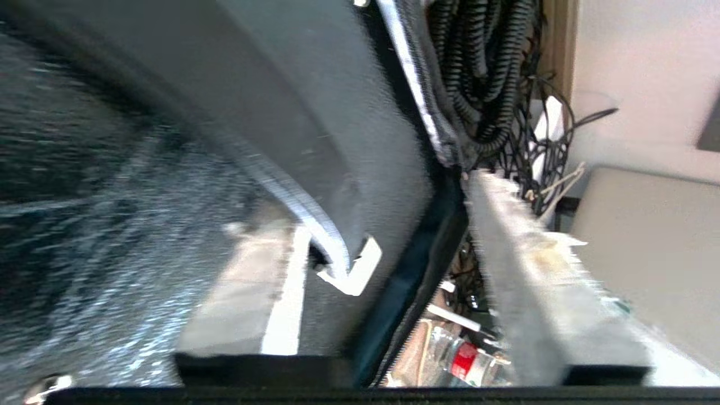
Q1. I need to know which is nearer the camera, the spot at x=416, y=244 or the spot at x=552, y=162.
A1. The spot at x=416, y=244

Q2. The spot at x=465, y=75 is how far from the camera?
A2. Around 44.7 cm

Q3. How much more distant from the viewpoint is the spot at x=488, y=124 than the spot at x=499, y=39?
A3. Around 7.9 cm

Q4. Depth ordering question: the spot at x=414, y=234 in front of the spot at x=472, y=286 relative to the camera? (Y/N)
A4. Y

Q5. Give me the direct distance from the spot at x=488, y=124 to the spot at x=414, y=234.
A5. Around 19.0 cm

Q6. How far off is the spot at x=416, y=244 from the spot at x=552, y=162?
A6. Around 43.6 cm

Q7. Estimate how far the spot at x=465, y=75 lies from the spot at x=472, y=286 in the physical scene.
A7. Around 40.3 cm

